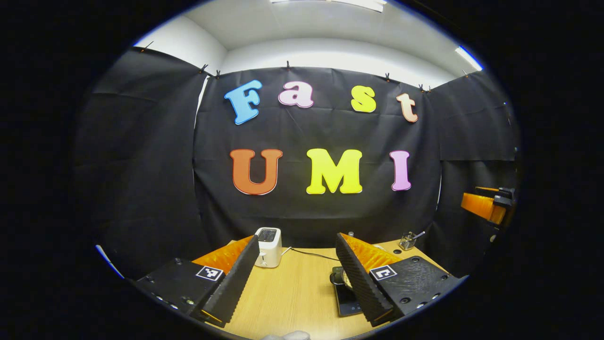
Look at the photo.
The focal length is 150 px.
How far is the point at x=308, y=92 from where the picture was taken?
approx. 24.8 in

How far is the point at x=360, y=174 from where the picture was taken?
approx. 26.3 in

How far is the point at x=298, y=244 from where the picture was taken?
approx. 28.0 in

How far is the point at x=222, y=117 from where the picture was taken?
approx. 25.2 in

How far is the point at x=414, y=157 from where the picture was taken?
approx. 25.8 in

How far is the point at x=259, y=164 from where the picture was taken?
approx. 26.3 in

